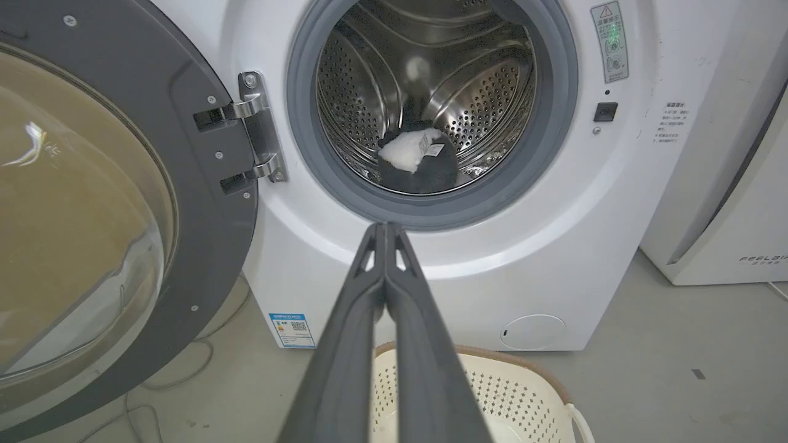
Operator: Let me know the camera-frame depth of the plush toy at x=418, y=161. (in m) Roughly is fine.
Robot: 0.50 meters
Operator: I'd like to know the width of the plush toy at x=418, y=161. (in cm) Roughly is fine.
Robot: 14 centimeters
